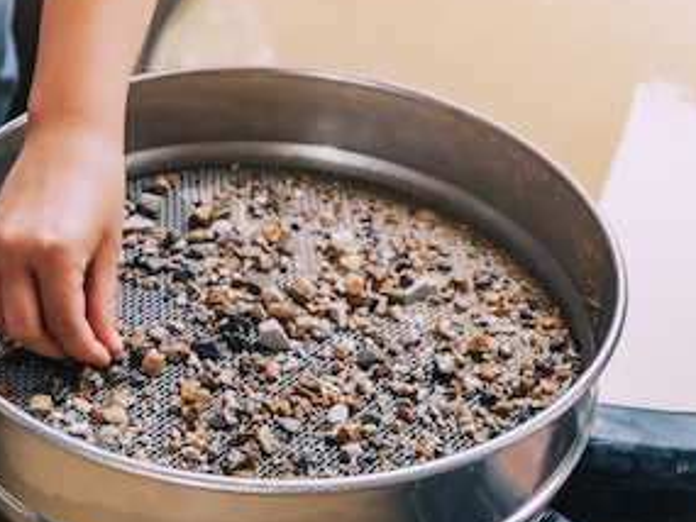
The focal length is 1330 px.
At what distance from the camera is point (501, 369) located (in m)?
0.84

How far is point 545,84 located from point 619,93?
0.22 ft

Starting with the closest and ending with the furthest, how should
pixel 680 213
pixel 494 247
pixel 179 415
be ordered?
pixel 179 415 → pixel 494 247 → pixel 680 213

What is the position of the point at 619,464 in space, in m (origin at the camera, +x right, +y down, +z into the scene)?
(0.17, 0.13, 0.88)

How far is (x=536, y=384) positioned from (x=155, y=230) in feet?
0.93

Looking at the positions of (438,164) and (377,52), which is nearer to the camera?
(438,164)

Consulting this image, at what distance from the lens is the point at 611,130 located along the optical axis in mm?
1225

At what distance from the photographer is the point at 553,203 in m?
0.89

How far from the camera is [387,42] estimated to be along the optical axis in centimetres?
129

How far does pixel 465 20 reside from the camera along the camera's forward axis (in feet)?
4.34

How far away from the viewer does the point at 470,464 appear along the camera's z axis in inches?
27.3

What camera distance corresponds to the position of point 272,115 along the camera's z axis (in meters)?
0.98

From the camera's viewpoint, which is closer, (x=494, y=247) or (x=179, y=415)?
(x=179, y=415)

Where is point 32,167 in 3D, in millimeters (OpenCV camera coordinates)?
(-195, -58, 813)

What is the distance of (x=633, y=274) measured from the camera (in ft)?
3.57

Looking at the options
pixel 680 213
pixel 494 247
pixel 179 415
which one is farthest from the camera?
pixel 680 213

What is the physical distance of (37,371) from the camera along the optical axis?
0.81m

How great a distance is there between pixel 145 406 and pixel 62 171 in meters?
0.15

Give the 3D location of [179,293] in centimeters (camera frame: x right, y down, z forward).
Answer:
(-11, 2, 88)

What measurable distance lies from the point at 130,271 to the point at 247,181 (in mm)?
141

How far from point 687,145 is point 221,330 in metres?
0.55

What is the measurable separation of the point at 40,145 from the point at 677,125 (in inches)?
25.1

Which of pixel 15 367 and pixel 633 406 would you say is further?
pixel 633 406
